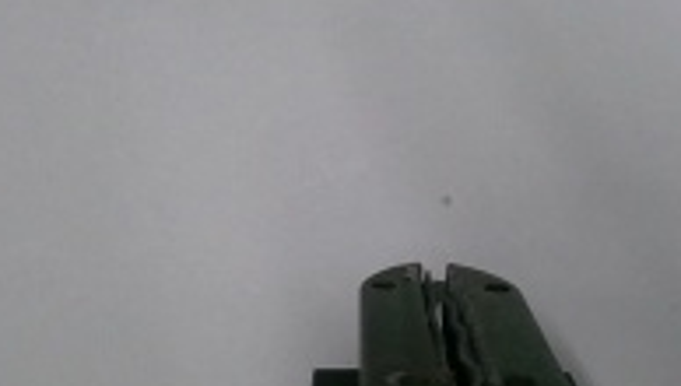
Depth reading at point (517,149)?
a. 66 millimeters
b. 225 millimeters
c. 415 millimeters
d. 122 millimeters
d.

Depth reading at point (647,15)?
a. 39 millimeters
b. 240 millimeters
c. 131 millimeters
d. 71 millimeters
c.

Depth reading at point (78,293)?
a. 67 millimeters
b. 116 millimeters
b.

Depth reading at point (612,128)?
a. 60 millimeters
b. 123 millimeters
b.

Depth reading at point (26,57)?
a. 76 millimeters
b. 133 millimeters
b.

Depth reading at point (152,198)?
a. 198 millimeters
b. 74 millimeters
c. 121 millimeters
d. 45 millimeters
c.

